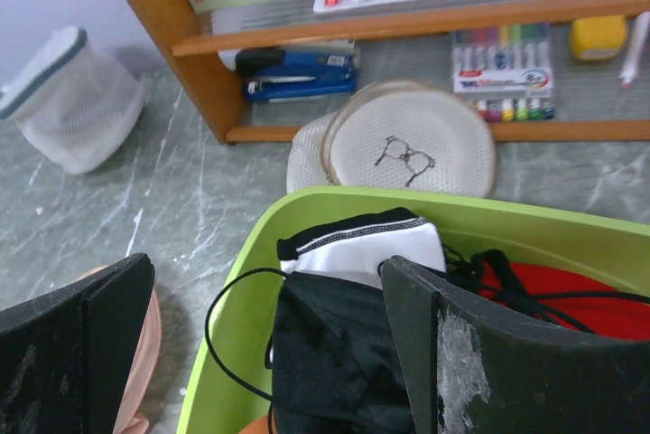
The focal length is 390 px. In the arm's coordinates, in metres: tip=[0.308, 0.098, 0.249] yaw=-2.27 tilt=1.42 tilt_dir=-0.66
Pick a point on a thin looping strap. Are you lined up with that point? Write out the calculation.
Thin looping strap: at (208, 324)
Where the gripper would land if lowered straight down: (337, 356)
Offset right in the picture ≈ -0.101 m
Offset up in the picture ≈ 0.029 m
Picture right, in the arm's axes = (cos(yaw), sin(yaw)) = (cos(-2.27), sin(-2.27)) = (-0.644, -0.765)
Picture up, in the arm's axes = (-sin(yaw), cos(yaw)) = (0.765, -0.644)
Move = offset right × picture right + offset up × picture up = -0.101 × (-0.644, -0.765) + 0.029 × (0.765, -0.644) = (0.087, 0.059) m
New position = tip + move = (0.308, 0.098) + (0.087, 0.059) = (0.395, 0.157) m
Length of the move = √(0.087² + 0.059²) = 0.105 m
Lined up (within 0.02 m)? 0.105 ≥ 0.02, so no
